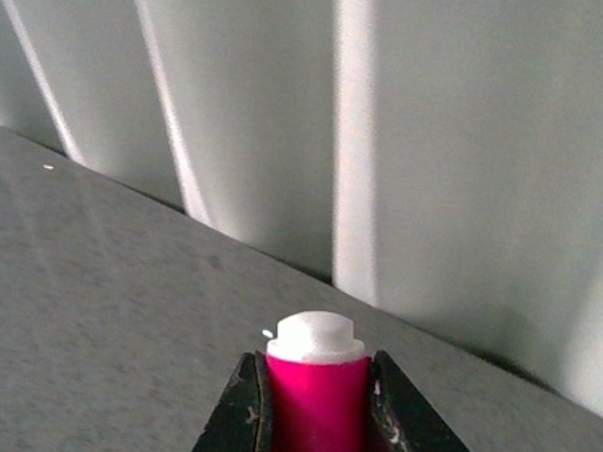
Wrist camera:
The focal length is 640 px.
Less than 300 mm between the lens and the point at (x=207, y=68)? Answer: No.
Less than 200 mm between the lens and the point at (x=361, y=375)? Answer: Yes.
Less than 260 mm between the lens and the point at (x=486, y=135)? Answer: No.
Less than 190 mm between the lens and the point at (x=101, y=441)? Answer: No.
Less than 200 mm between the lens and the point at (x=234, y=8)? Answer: No.
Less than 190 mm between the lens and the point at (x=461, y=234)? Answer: No.
